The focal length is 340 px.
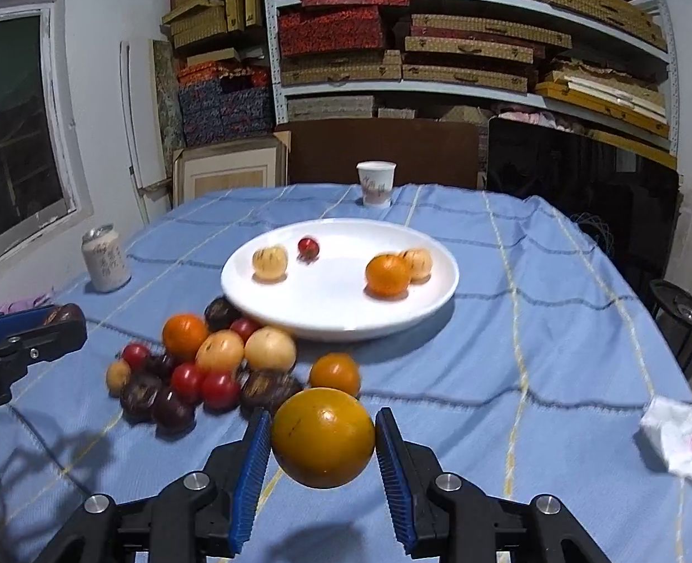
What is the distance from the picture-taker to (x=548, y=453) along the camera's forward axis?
185 mm

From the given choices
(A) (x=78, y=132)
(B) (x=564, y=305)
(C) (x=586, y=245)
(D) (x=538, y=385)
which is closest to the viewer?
(D) (x=538, y=385)

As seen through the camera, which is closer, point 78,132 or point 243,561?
point 243,561

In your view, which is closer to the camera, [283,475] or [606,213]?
[283,475]

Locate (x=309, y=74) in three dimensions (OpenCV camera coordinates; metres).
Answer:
(-0.141, -0.927, 1.318)

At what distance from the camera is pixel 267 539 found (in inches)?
5.75

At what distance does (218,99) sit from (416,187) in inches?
52.27

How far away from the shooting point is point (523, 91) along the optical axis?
44.70 inches

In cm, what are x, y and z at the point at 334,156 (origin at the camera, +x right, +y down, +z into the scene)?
(-4.3, -55.4, 144.4)

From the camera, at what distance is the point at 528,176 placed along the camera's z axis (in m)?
1.206

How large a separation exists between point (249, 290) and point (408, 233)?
8.54 inches

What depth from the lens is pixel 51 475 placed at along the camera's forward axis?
157mm

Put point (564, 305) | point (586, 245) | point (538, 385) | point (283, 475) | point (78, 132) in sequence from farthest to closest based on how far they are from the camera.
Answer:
point (78, 132)
point (586, 245)
point (564, 305)
point (538, 385)
point (283, 475)

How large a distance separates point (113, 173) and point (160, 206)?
36.3 centimetres

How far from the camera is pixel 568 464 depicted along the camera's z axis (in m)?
0.174

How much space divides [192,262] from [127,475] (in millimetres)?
355

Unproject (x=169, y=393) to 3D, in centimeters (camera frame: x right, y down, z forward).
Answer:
(-12.9, 7.9, 21.6)

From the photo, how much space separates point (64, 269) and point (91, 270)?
1.069m

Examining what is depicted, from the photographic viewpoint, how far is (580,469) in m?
0.167

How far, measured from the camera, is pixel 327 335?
27.4cm

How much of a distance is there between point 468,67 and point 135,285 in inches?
56.80

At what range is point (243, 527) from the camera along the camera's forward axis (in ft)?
0.201

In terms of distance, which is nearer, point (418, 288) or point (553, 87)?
point (418, 288)
